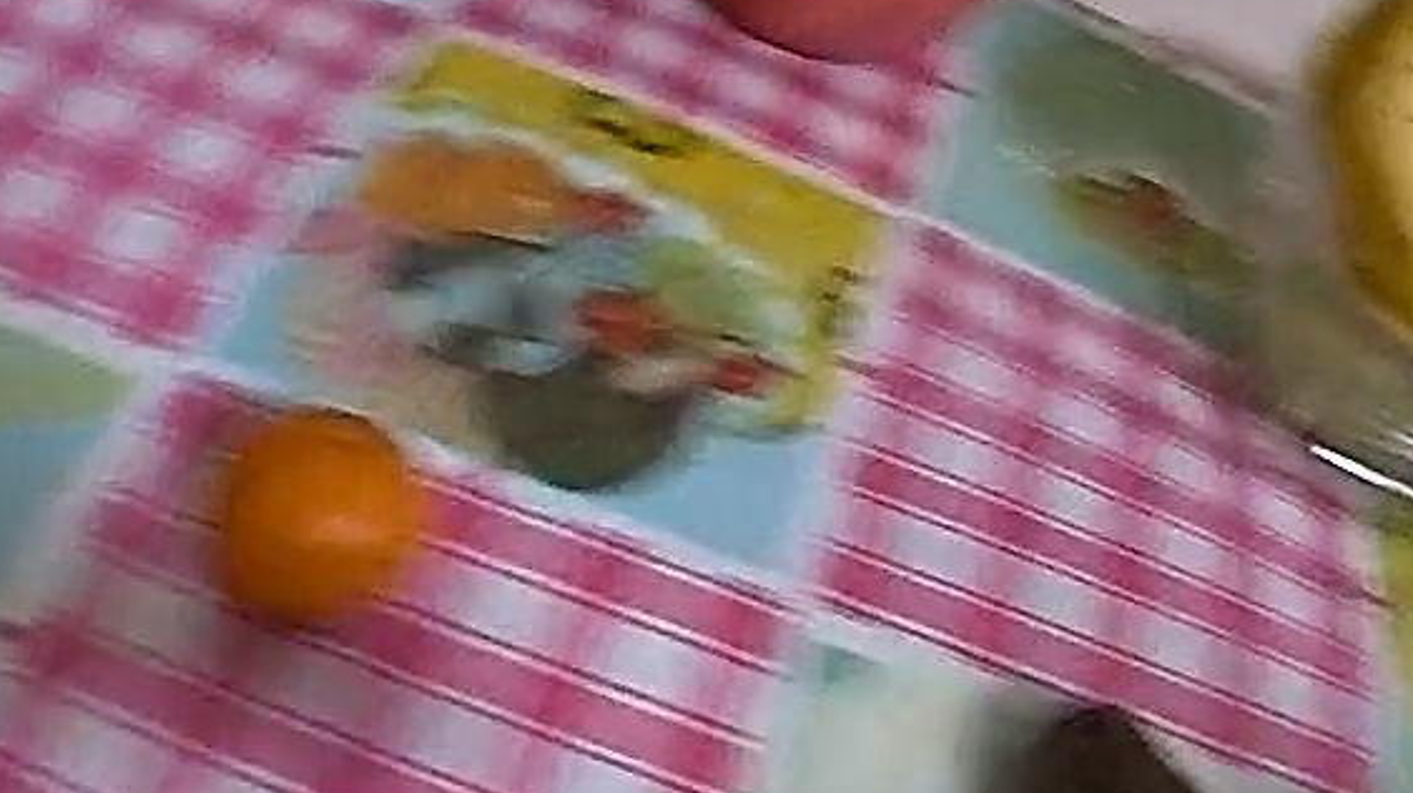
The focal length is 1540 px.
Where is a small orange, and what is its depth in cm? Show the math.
Location: (322, 508)
Edges: (322, 410), (322, 621)
Apparent span = 621 - 410 = 211 px
True span ~ 3.3 cm
Depth = focal length * true span / apparent span = 1540 * 3.3 / 211 = 24.1 cm
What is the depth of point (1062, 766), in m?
0.259
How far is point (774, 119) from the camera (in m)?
0.358
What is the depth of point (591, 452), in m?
0.279
